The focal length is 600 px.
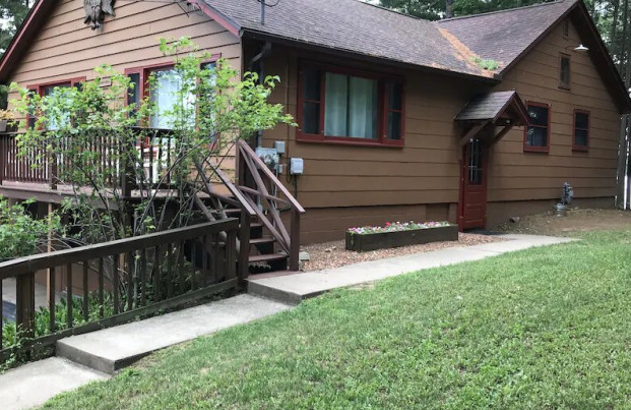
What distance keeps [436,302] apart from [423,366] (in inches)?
56.6

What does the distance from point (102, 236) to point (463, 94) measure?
7934 mm

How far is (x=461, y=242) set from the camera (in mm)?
10171

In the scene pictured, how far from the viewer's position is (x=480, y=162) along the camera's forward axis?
41.8 ft

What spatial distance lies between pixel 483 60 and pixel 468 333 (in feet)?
31.9

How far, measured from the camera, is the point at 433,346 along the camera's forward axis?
4.13 metres

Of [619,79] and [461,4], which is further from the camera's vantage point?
[461,4]

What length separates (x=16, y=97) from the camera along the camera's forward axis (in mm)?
14491

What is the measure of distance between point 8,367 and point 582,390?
14.3ft

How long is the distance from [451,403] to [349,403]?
1.86ft

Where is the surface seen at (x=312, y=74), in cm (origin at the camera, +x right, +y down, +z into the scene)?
(-5, -207, 941)

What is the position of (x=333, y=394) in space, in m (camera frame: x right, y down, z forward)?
(0.11, 1.12, 3.55)

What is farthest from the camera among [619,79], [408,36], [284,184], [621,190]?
[621,190]

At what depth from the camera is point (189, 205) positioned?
7.00m

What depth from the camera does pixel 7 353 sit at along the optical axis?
4996 mm

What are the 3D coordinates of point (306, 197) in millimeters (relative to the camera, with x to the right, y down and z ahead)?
(-146, -114, 9351)

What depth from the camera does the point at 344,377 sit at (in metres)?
3.77

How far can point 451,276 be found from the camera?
6.36 m

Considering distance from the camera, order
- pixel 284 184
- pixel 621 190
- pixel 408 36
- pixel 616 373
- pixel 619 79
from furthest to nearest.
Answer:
pixel 621 190 → pixel 619 79 → pixel 408 36 → pixel 284 184 → pixel 616 373

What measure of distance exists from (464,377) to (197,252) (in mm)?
4553

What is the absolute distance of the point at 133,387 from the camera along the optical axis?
411cm

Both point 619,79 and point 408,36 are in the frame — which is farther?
point 619,79

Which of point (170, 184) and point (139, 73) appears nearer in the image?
point (170, 184)
